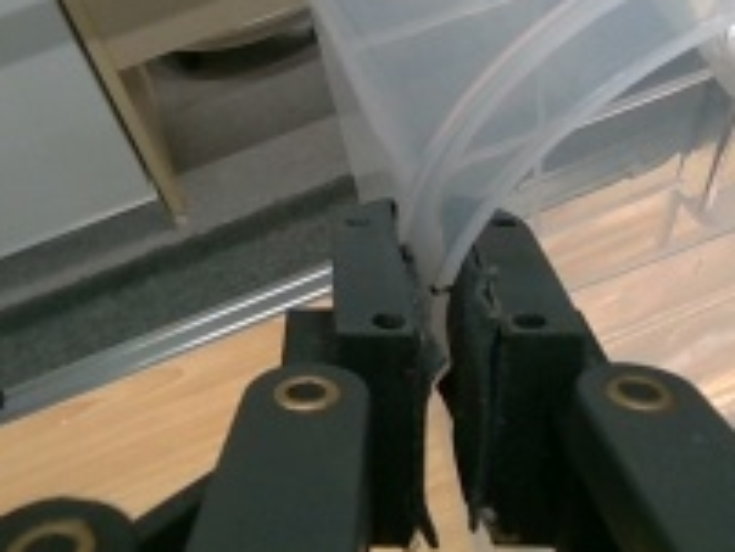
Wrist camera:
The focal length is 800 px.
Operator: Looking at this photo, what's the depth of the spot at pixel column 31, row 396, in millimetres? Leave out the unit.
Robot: 1272
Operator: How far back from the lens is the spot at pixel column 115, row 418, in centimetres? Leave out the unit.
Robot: 42.8
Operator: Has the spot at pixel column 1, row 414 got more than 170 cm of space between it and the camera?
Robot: No.
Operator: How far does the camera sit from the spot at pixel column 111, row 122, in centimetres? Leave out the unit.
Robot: 132.9
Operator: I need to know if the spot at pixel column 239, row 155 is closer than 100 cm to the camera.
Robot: No.
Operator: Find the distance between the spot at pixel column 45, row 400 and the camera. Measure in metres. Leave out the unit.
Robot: 1.253
